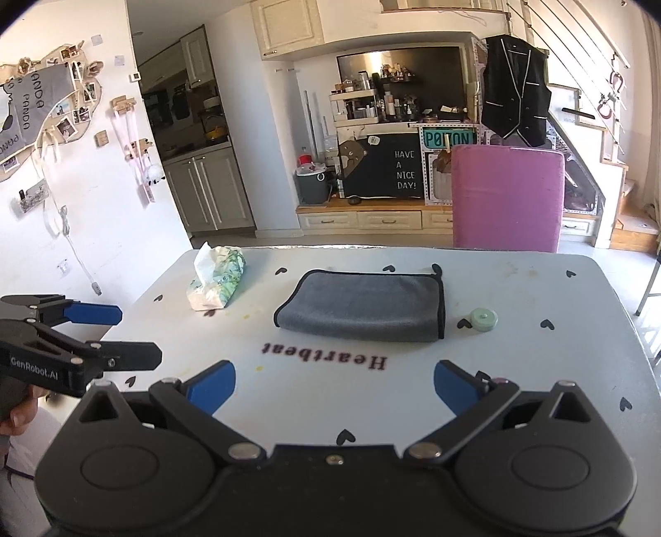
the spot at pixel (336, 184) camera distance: 2.51 m.
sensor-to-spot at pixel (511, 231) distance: 1.75 m.
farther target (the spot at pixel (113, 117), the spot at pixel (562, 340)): The spot at pixel (113, 117).
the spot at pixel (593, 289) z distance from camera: 0.49 m.
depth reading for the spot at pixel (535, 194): 1.59 m.
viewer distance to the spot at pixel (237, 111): 2.04 m.
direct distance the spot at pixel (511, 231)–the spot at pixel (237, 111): 2.18 m.
